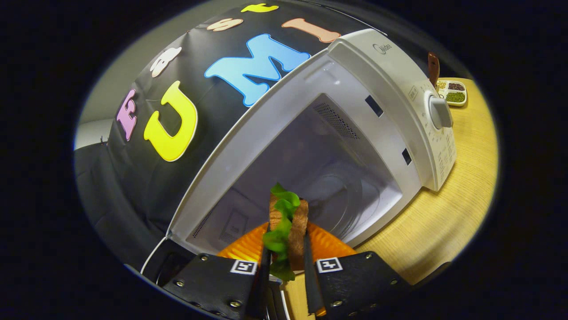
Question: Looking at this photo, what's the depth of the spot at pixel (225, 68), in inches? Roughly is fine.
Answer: about 16 inches

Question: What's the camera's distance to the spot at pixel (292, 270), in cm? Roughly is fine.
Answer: about 8 centimeters

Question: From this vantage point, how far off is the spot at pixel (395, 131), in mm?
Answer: about 113 millimeters

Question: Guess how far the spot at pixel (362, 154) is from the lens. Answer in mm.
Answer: about 168 millimeters

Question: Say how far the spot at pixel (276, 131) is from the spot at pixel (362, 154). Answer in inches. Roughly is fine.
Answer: about 5 inches

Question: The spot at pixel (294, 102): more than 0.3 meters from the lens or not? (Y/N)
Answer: N

